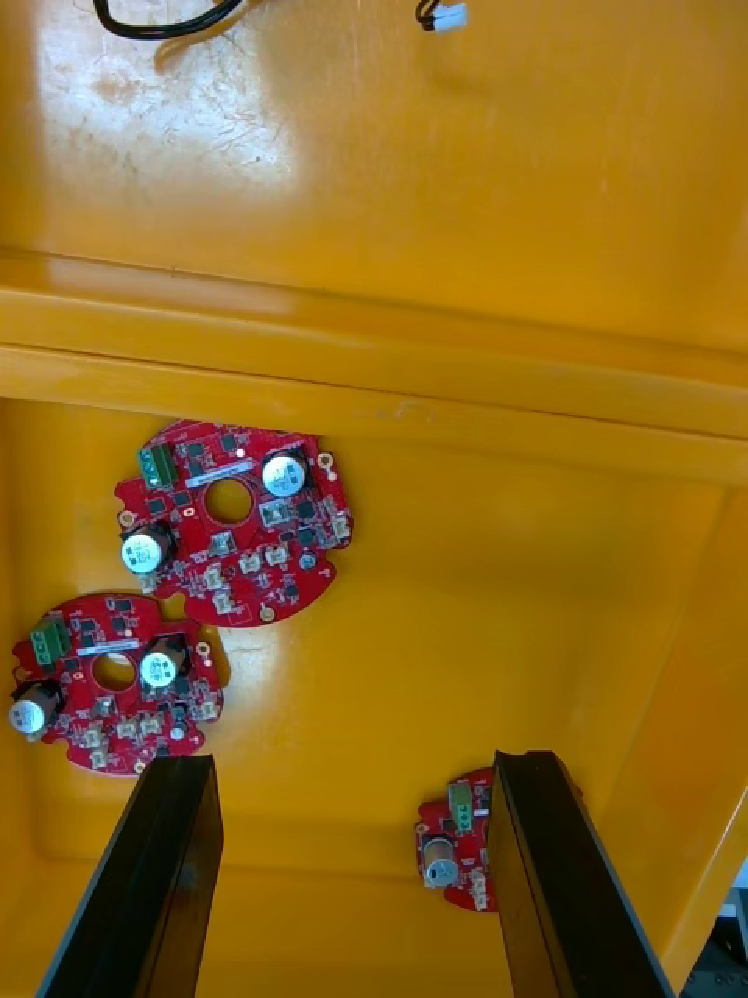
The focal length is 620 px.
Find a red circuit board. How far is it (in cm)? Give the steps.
Position in the image: (94, 725)
Opposite edges: (62, 703), (211, 647)
Apparent span = sqrt((211 - 62)^2 + (703 - 647)^2) = 159 px
Actual span ≈ 7.5 cm
Depth = focal length * actual span / apparent span = 620 * 7.5 / 159 = 29.2 cm
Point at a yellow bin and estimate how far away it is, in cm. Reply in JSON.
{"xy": [518, 306], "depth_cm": 23.1}
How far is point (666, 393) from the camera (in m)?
0.179
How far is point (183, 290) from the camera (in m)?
0.197
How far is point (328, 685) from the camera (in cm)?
28.9
